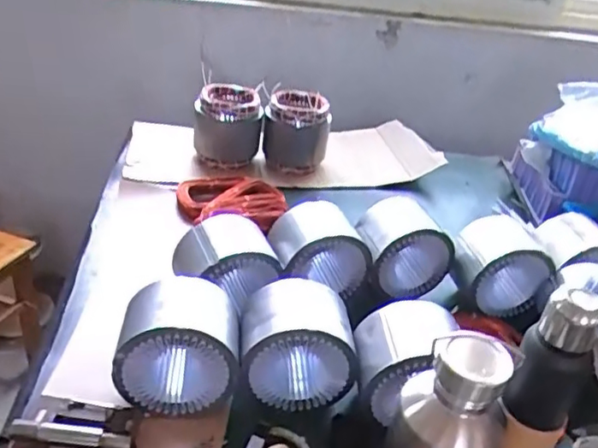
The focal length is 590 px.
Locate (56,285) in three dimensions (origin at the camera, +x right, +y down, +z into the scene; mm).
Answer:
(-852, 218, 2085)

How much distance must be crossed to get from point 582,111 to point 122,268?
1.154 m

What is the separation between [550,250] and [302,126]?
22.96 inches

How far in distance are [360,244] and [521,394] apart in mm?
382

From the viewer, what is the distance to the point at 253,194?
46.93 inches

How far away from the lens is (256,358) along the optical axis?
750mm

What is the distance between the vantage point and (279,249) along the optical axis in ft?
3.232

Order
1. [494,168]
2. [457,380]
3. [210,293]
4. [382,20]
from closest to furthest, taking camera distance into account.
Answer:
[457,380], [210,293], [494,168], [382,20]

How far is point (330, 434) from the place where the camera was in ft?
2.556

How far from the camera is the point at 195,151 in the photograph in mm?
1350

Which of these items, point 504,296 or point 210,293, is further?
point 504,296

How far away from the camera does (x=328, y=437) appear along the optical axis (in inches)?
30.69

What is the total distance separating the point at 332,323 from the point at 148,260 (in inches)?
15.20

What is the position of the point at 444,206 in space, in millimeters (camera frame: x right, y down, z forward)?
(372, -45, 1514)

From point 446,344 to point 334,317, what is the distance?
211 mm

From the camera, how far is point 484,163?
1637mm

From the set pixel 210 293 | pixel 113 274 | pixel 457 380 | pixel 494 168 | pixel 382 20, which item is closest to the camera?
pixel 457 380

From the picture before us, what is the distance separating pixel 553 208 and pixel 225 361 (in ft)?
3.078

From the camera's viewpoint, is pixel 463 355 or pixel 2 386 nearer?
pixel 463 355

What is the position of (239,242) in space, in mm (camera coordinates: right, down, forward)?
(-88, 27, 872)

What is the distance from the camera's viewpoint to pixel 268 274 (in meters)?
0.894

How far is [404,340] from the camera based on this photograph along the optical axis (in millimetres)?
804

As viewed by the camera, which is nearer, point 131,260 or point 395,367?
point 395,367
